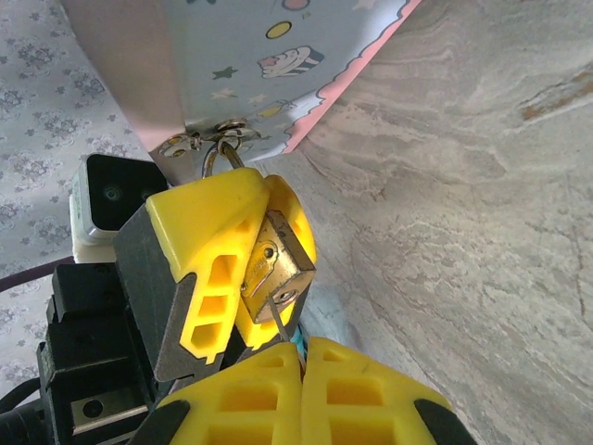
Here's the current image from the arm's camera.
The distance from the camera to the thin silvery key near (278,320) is 4.7 in.
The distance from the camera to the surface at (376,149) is 5.3 in.
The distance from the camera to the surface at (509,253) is 3.6 in.
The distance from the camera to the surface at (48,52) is 23.5 in.
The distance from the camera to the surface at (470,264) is 4.2 in.
